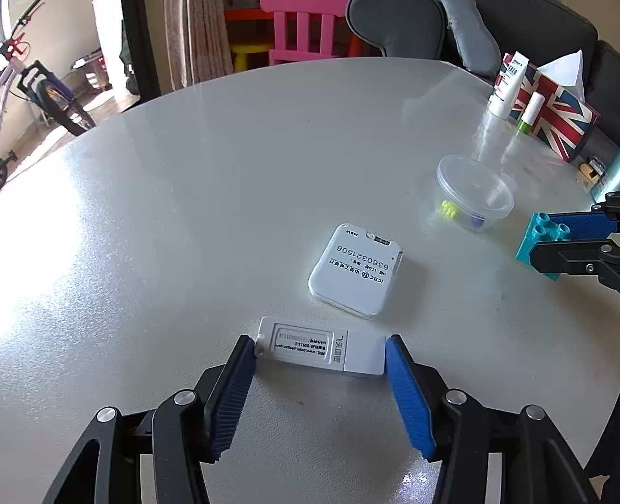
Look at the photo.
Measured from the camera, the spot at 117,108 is 127.4 cm away.
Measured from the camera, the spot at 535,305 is 13.9 cm away.
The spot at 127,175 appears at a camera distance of 19.7 cm.
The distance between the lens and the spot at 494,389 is 11.1 cm.
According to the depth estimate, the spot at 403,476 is 8.9 cm from the camera.
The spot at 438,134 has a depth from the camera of 24.4 cm.
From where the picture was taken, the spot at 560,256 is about 10.7 cm away.
